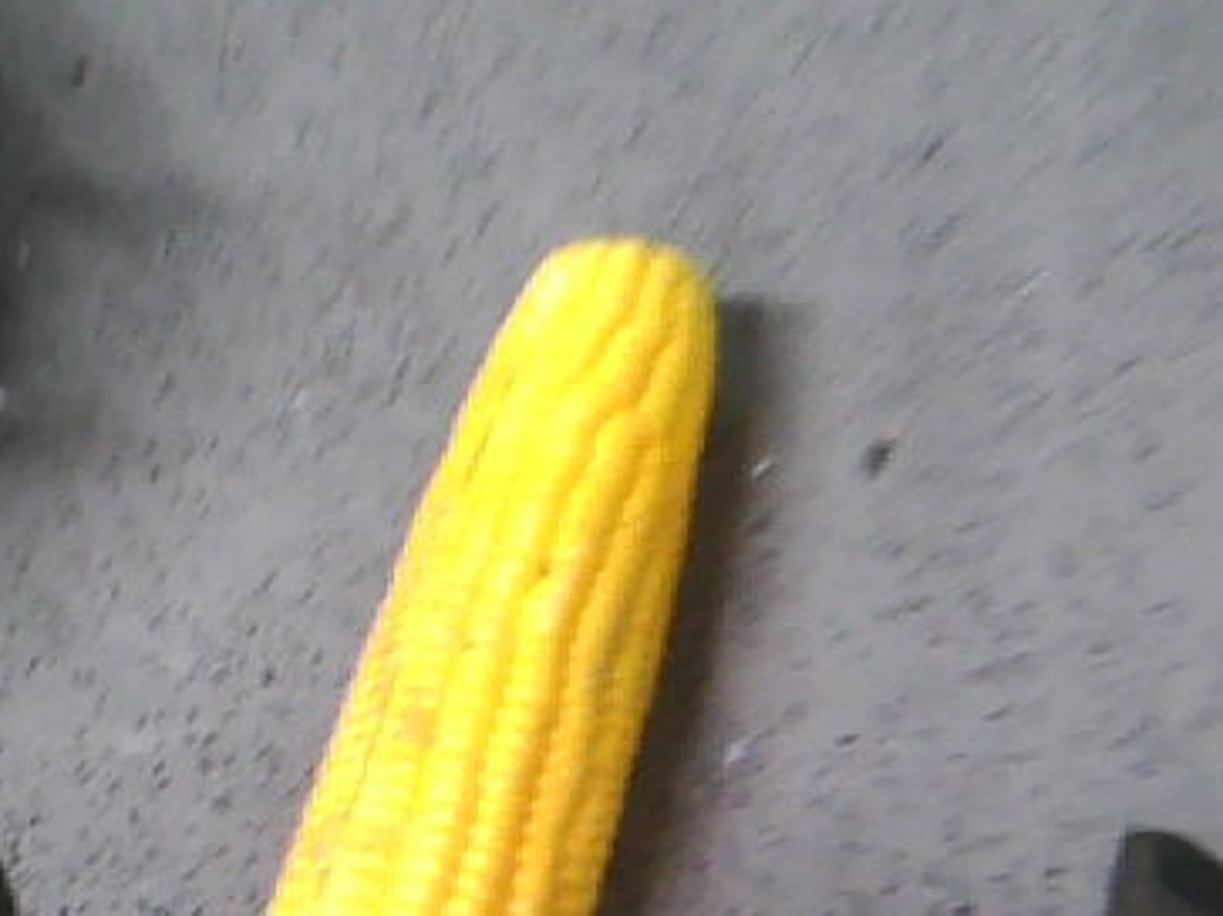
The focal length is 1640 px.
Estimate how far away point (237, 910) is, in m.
0.308
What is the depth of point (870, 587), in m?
0.307
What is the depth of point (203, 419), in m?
0.357
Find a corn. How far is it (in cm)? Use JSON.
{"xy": [432, 900], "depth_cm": 25.3}
